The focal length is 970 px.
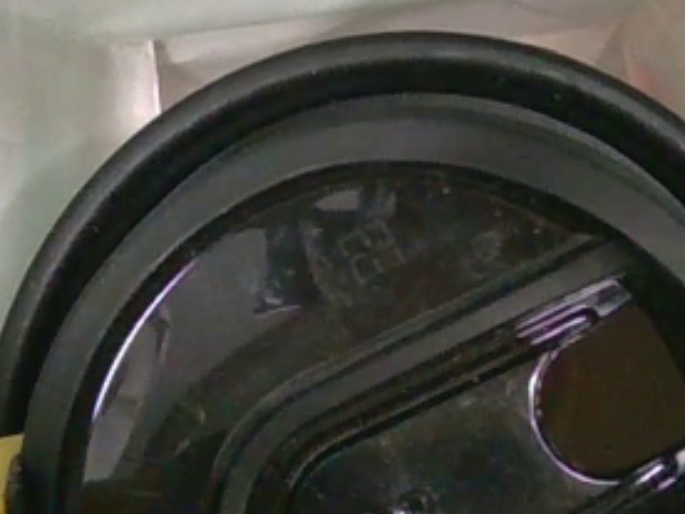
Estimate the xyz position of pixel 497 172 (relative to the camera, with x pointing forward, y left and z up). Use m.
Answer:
(0.081, -0.013, 0.007)

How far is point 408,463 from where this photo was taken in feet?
0.28

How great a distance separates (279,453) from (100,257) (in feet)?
0.09

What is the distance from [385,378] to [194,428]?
0.67 inches

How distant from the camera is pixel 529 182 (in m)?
0.08

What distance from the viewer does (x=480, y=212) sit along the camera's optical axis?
0.273 feet

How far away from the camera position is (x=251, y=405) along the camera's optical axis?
0.279 feet

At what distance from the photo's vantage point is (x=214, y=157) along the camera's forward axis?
9.2 cm

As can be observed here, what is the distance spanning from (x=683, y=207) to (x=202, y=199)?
4.4 centimetres

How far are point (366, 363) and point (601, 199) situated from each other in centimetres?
2.4

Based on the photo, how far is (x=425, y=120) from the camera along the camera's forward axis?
8.2 cm

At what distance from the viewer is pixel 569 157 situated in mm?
80

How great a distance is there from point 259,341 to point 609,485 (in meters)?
0.03

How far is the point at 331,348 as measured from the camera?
0.09m

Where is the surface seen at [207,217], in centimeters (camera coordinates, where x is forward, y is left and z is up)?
(8.3, 1.1, 0.3)

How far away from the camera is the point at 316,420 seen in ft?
0.28

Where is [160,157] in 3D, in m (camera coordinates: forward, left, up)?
(0.092, 0.017, 0.009)
